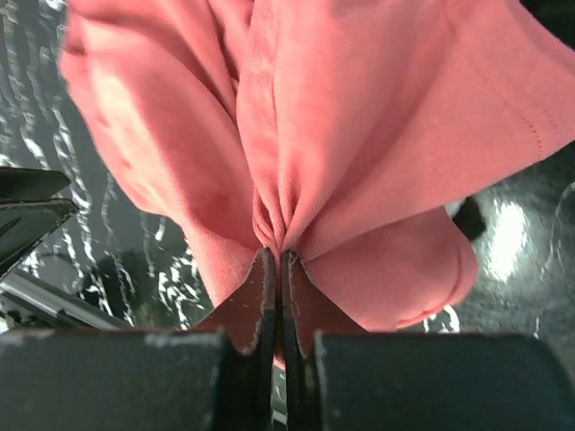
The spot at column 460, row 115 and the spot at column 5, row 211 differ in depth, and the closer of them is the spot at column 460, row 115.
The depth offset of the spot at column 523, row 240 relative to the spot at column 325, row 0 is 6.3cm.
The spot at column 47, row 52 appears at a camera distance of 33.7cm.
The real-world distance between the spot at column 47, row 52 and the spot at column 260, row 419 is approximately 37.9cm.
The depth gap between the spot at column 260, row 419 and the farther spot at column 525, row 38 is 8.2cm.
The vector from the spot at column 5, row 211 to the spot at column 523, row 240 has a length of 30.3cm.
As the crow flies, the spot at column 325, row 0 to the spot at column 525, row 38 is 7.4cm.
